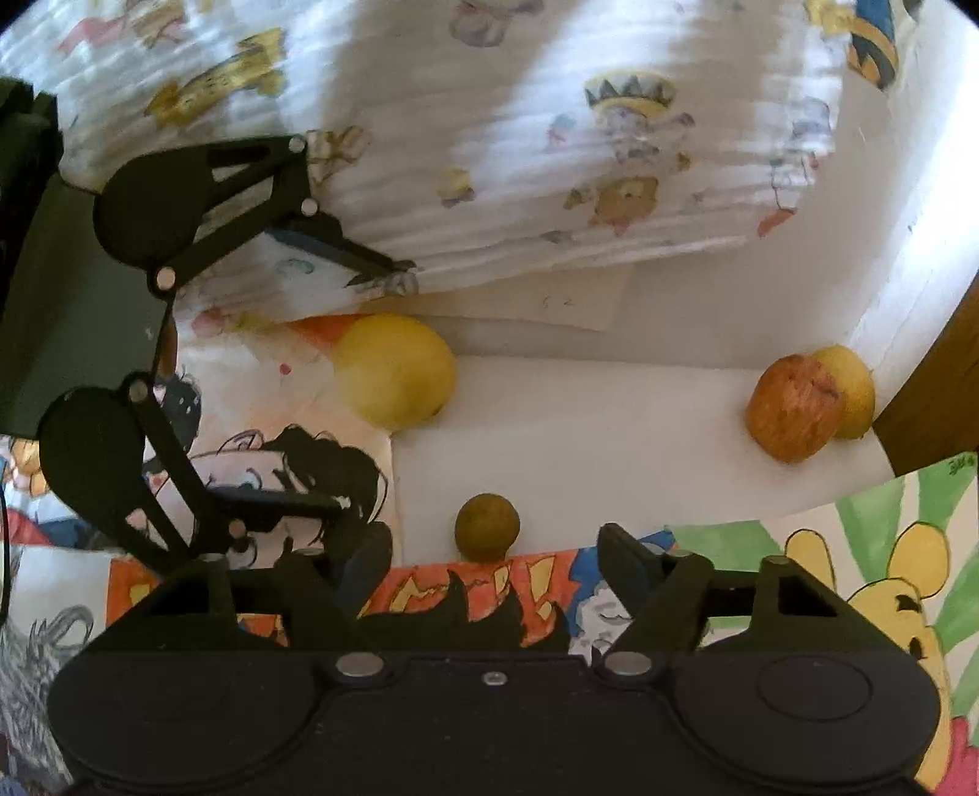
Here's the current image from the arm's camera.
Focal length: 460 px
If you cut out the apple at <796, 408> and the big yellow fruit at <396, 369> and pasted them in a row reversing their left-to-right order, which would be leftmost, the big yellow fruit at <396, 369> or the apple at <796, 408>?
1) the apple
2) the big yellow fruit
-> 1) the apple
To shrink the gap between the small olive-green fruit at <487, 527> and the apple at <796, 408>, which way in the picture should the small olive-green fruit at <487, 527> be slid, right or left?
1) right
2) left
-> 1) right
